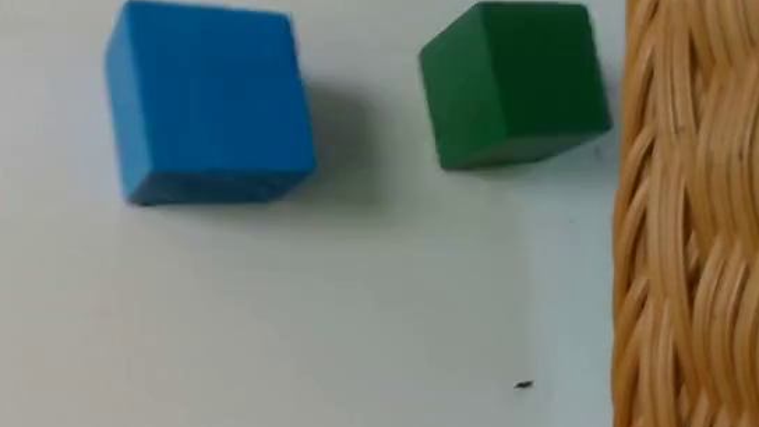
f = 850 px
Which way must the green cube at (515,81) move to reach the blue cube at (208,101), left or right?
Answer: left
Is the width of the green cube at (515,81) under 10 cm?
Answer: Yes.
